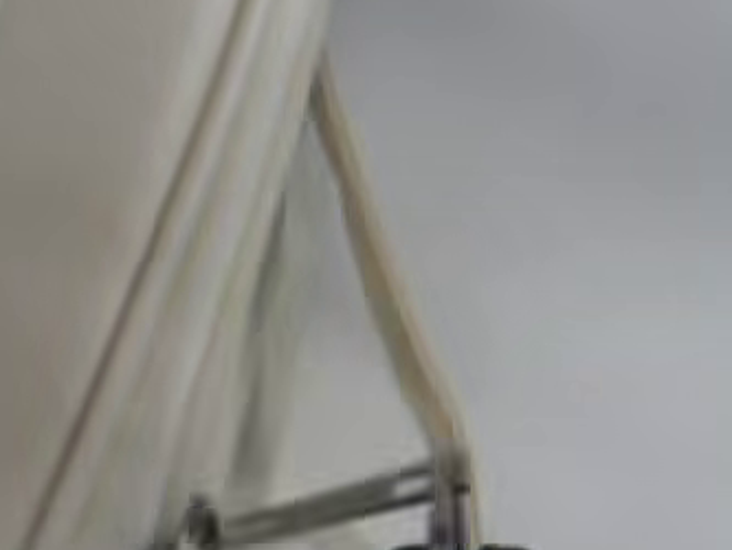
Input: What's the camera's distance to the spot at (x=401, y=482)?
Output: About 23.5 centimeters.
Input: Can you tell how far the spot at (x=682, y=271) is from the camera?
Output: About 24.8 centimeters.
Input: Judging from the image, how far is the spot at (x=352, y=269) from the spot at (x=623, y=216)?
Output: About 6.5 centimeters.
